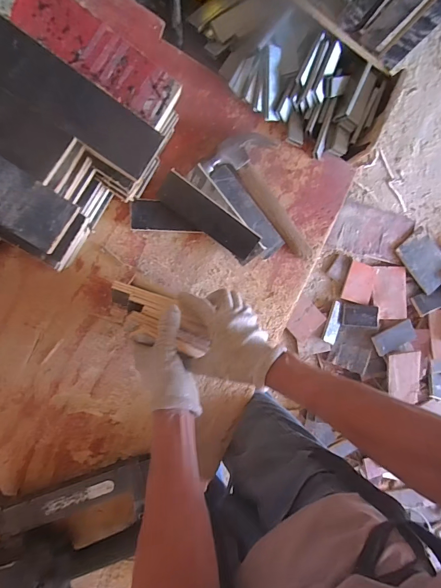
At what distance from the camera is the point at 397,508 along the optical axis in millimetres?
390

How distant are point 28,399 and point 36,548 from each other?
22.0 centimetres

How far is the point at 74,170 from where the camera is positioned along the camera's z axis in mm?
400

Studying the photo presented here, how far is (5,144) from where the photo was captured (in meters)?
0.36

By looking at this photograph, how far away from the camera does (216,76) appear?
21.72 inches

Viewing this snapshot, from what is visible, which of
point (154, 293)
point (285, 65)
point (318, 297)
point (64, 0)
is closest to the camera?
point (64, 0)

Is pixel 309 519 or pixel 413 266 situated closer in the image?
pixel 309 519

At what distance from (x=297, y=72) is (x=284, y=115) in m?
0.07

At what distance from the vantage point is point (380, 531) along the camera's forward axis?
14.11 inches

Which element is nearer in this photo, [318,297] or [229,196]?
[229,196]

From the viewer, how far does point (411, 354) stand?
4.480 feet

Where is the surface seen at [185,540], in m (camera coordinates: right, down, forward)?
(-0.033, 0.235, 0.332)

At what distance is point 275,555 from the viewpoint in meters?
0.37

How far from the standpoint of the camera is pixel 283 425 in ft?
1.81

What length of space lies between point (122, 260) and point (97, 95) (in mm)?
233

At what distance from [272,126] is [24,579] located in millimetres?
790

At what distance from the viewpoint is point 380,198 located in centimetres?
134.4

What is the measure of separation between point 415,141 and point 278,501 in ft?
4.64

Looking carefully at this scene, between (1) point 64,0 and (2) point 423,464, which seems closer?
(2) point 423,464

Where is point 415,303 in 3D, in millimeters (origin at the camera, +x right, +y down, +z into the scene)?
(791, 37, 1412)

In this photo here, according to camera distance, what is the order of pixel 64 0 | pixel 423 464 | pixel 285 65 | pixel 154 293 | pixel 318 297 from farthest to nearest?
pixel 318 297
pixel 285 65
pixel 154 293
pixel 64 0
pixel 423 464

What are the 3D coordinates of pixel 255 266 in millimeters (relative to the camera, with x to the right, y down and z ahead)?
(60, -49, 606)

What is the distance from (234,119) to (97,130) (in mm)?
255
